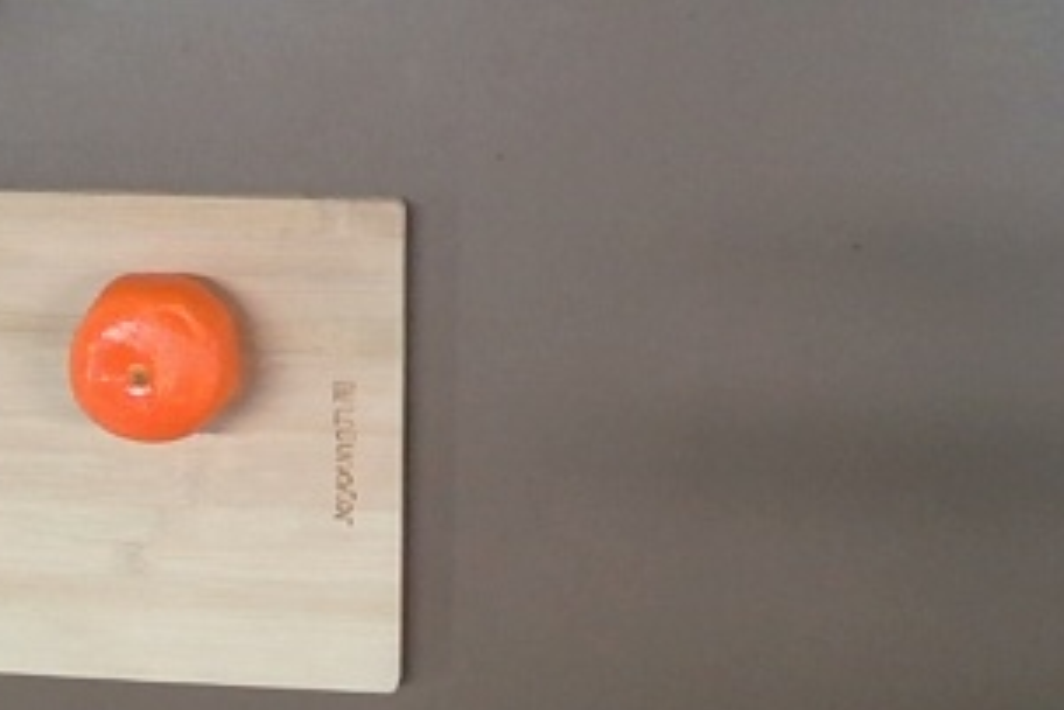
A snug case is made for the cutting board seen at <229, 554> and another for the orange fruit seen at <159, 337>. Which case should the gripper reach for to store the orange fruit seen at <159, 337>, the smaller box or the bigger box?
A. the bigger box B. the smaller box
B.
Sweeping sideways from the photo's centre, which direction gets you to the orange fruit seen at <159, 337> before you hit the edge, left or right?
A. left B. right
A.
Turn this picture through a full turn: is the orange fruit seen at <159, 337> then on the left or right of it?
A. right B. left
B.
